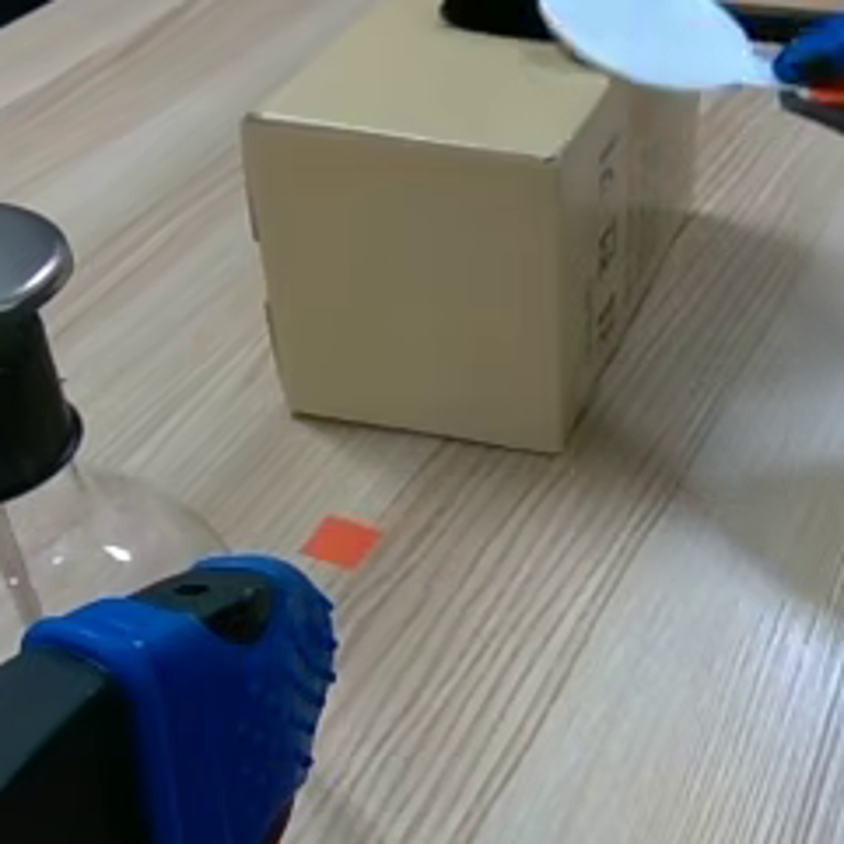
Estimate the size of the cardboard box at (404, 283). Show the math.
Actual size ≈ 13.4 cm
Edges: (334, 416), (534, 42)
Size in the image = √((534 - 334)² + (416 - 42)²) = 424 px
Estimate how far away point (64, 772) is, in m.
0.093
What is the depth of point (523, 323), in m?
0.412
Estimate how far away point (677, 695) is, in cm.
36.1
